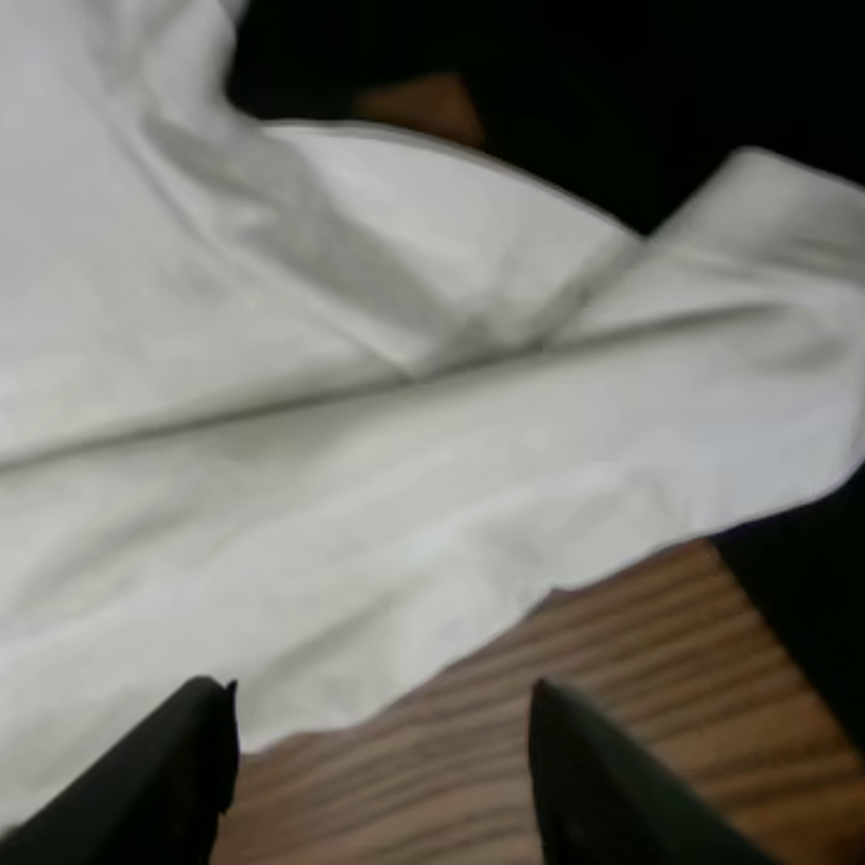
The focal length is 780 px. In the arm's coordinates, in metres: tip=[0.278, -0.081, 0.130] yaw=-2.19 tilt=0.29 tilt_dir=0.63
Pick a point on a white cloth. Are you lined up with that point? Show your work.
White cloth: pixel (140, 392)
Going straight down, the gripper lands at: (520, 395)
Error right in the picture ~ -0.127 m
Error up in the picture ~ -0.012 m
Picture right, in the arm's axes = (cos(yaw), sin(yaw)) = (cos(-2.19), sin(-2.19)) = (-0.580, -0.814)
Picture up, in the arm's axes = (-sin(yaw), cos(yaw)) = (0.814, -0.580)
Move = error right * picture right + error up * picture up = -0.127 * (-0.580, -0.814) + (-0.012) * (0.814, -0.580) = (0.064, 0.110) m
New position = tip + move = (0.278, -0.081) + (0.064, 0.110) = (0.342, 0.029) m
Length of the move = sqrt(0.064**2 + 0.110**2) = 0.127 m
Lined up (within 0.02 m)? 0.127 >= 0.02, so no
